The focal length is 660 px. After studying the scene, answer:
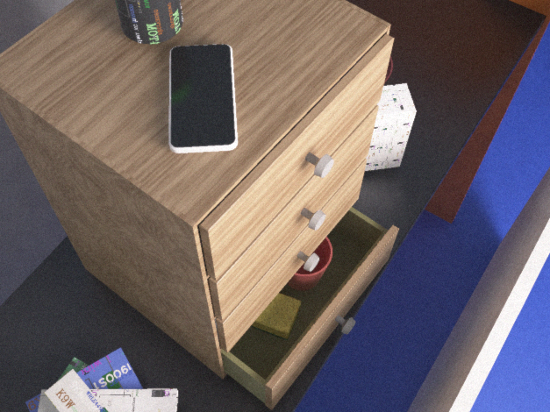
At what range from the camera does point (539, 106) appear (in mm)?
2546

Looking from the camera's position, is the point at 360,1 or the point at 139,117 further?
the point at 360,1

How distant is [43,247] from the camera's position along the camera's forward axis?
1.752 m

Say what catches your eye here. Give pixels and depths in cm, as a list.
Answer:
- phone [202,99]: 69.3 cm

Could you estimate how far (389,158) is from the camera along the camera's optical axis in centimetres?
122.7

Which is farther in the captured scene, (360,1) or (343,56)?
(360,1)

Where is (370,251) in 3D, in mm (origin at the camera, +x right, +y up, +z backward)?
(153, -72, -1053)

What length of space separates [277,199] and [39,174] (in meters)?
0.344

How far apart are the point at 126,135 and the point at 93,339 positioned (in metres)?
0.513

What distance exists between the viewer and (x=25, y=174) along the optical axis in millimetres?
1534

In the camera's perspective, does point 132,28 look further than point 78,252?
No

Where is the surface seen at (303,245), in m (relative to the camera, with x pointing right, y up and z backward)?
(0.042, -0.058, -0.951)

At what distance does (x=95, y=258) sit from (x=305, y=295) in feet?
1.145

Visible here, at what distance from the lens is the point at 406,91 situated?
1138 mm

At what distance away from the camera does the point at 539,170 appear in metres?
2.390

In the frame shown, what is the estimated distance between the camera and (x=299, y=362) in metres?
0.978

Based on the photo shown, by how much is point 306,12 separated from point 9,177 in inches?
38.40

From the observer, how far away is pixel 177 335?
3.380ft
